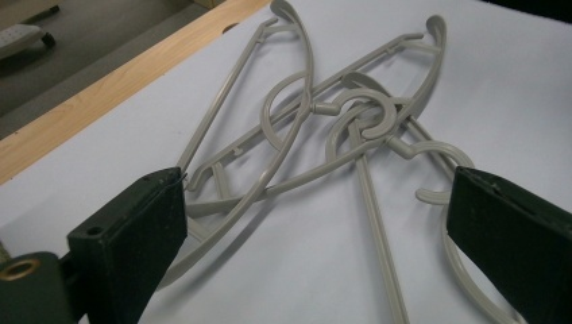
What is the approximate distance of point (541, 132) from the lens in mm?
299

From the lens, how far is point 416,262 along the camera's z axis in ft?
0.781

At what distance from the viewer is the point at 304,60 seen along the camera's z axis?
15.16 inches

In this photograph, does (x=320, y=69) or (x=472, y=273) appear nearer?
(x=472, y=273)

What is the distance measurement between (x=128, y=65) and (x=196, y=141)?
220mm

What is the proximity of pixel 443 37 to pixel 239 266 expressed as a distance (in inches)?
14.27

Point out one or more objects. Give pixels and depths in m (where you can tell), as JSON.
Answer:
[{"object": "tangled grey hangers", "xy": [351, 127]}, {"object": "white sheet", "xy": [513, 81], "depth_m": 0.340}]

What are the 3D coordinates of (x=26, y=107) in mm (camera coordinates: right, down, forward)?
(-1104, -232, 1231)

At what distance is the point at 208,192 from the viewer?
285 millimetres

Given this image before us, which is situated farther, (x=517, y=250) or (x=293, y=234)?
(x=293, y=234)

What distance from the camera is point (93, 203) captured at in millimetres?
285

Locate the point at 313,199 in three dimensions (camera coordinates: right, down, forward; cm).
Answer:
(2.5, 3.5, 27.4)

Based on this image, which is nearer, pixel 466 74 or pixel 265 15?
pixel 466 74

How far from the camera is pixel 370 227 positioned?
10.05 inches

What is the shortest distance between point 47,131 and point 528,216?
1.519ft

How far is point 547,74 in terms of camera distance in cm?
34.3

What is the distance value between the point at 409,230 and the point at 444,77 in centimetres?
20.7

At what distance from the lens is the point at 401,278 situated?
23.2cm
